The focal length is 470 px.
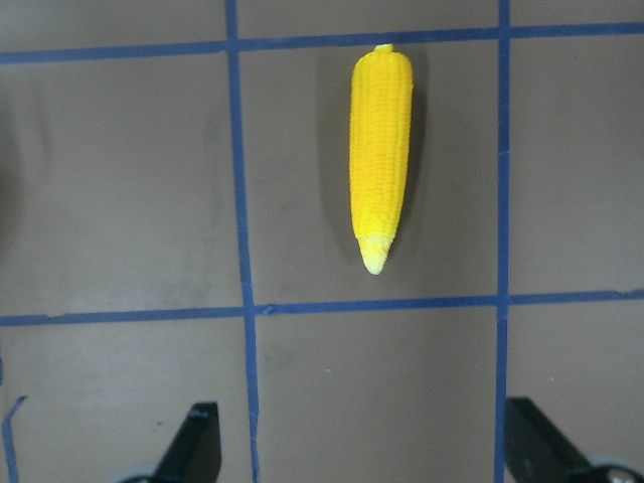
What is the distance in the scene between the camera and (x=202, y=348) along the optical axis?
0.445m

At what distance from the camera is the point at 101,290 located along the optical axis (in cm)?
43.7

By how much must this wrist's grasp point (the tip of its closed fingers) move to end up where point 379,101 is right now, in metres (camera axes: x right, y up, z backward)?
(0.032, 0.170, -0.207)

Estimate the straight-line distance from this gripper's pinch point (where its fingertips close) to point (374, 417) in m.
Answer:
0.317

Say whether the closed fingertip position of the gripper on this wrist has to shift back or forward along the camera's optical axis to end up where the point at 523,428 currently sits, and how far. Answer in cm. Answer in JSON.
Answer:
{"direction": "back", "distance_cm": 2.9}

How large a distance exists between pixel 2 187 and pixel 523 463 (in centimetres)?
46.9

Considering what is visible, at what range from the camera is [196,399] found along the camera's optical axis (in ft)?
1.484

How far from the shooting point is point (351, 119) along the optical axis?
1.277ft

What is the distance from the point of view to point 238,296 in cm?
43.8

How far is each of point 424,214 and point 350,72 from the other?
142 millimetres

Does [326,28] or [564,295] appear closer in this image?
[326,28]

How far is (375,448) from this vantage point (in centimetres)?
45.9

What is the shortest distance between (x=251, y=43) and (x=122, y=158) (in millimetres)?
154

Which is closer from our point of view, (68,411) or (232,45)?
(232,45)

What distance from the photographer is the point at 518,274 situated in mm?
435

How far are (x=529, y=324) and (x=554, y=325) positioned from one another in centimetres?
2.4

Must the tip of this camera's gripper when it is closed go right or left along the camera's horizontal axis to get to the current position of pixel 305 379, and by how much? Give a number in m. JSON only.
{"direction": "left", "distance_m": 0.029}

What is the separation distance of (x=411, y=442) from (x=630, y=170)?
326 mm

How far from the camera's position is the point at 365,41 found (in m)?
0.406

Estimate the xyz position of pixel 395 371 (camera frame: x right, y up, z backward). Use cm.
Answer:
(7.0, -12.3, -44.8)

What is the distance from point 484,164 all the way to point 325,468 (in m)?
0.329

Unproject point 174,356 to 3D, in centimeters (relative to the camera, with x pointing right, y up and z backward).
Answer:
(-14.2, -10.9, -44.6)

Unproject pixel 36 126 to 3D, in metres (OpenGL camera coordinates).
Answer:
(-0.256, 0.105, -0.416)

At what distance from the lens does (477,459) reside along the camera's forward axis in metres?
0.461

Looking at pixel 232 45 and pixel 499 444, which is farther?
pixel 499 444
